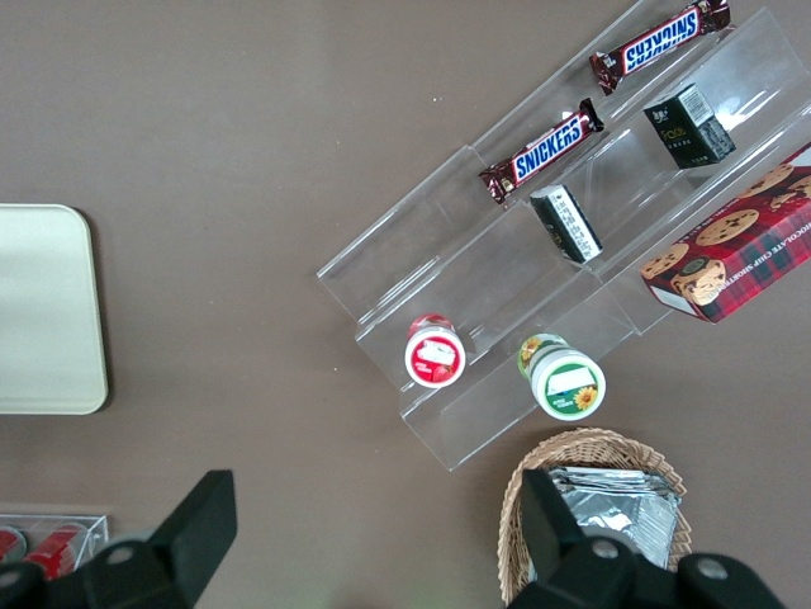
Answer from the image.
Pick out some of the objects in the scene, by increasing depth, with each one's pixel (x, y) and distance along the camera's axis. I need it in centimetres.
white tub with green lid: [567, 383], 37.2 cm
white tub with red lid: [435, 357], 39.9 cm
chocolate bar: [555, 206], 42.5 cm
chocolate bar: [502, 179], 51.6 cm
silver foil package: [641, 506], 57.9 cm
clear plastic bin: [425, 229], 58.7 cm
clear acrylic display stand: [446, 248], 59.2 cm
clear plastic bin: [456, 420], 59.3 cm
clear plastic bin: [512, 265], 59.9 cm
wicker basket: [581, 447], 61.9 cm

